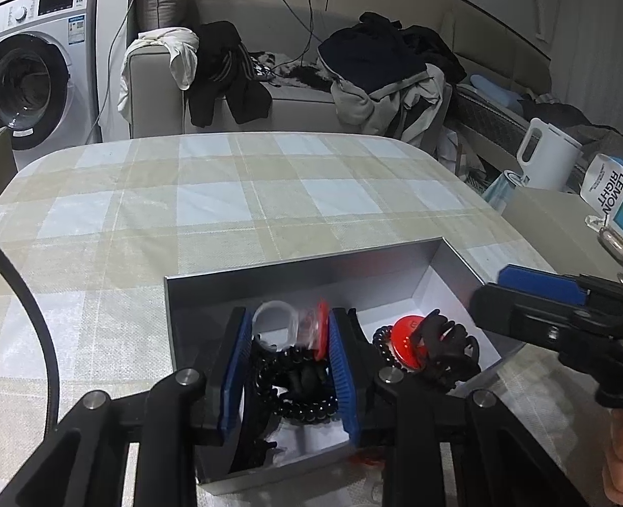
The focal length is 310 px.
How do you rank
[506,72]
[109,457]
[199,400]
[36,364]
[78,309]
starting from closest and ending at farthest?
[109,457], [199,400], [36,364], [78,309], [506,72]

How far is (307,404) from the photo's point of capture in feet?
0.472

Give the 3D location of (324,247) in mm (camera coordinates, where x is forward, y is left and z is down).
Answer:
(281, -11, -6)

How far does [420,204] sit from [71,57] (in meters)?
1.229

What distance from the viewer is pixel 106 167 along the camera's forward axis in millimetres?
324

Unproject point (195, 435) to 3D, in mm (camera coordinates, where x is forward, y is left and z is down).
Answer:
(64, 28, 46)

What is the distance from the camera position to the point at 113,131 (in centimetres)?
101.0

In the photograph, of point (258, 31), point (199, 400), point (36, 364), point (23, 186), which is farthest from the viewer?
point (258, 31)

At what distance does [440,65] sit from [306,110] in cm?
70.2

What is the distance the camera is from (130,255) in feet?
0.749

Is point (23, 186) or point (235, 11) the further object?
point (235, 11)

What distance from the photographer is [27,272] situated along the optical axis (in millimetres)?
184

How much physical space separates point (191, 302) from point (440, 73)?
141.0 cm

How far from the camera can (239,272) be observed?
0.155m

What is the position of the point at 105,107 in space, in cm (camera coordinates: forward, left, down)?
(93.7, 80.4, -57.4)

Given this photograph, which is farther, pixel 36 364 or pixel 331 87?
pixel 331 87

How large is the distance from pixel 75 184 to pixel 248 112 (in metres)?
0.788

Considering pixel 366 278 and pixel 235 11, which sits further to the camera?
pixel 235 11

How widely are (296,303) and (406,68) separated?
1.256 metres

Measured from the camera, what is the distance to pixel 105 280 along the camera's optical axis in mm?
203

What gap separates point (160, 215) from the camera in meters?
0.275

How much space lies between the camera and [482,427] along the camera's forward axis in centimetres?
6.0

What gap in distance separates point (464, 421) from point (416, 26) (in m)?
1.642
